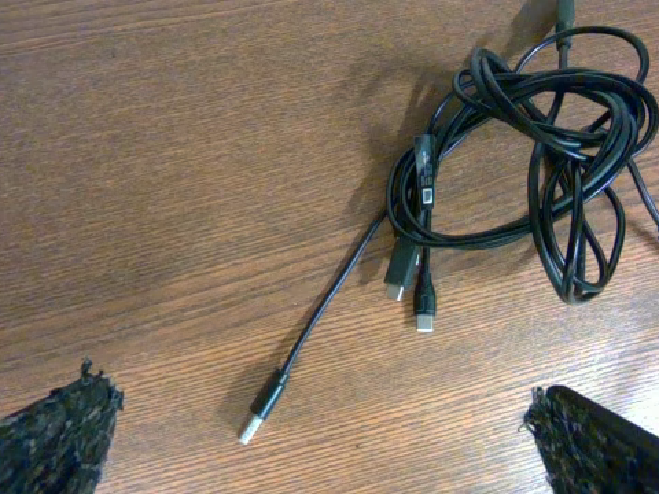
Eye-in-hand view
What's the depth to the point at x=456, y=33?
It's roughly 25.1cm from the lens.
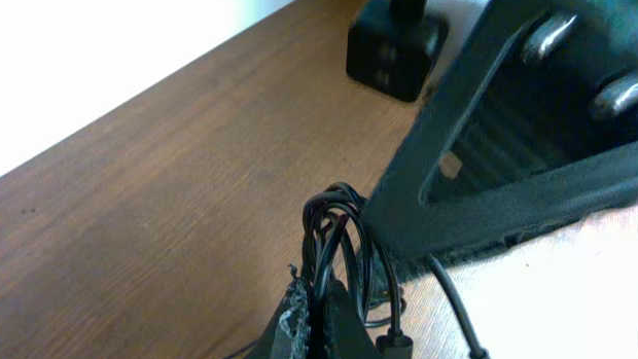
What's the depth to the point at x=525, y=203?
It's roughly 6.9cm from the lens.
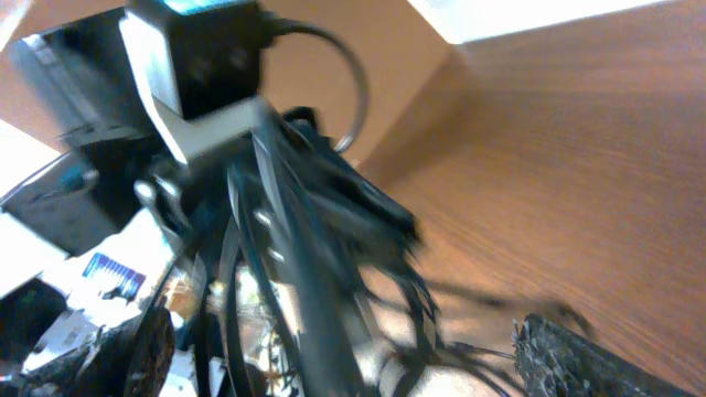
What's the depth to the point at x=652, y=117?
It's roughly 38.4cm from the lens.
